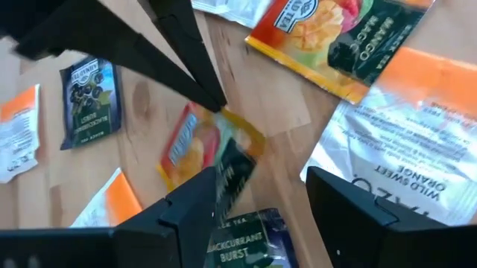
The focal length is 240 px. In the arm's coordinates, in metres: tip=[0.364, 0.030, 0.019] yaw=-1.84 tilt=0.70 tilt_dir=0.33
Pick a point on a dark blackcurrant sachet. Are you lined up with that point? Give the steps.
Dark blackcurrant sachet: pixel (88, 100)
Where the gripper would land if lowered straight down: (281, 178)
Offset right in the image ≈ -0.156 m
Offset up in the image ≈ 0.063 m
Image right, in the arm's axes = (cos(yaw), sin(yaw)) = (cos(-1.84), sin(-1.84)) = (-0.266, -0.964)
Image up, in the arm's axes = (-sin(yaw), cos(yaw)) = (0.964, -0.266)
Move = offset right × image right + offset up × image up = -0.156 × (-0.266, -0.964) + 0.063 × (0.964, -0.266) = (0.102, 0.134) m
New position = tip + move = (0.364, 0.030) + (0.102, 0.134) = (0.466, 0.164) m
Distance to move = √(0.102² + 0.134²) = 0.168 m
Lined up (within 0.02 m)? 0.168 ≥ 0.02, so no
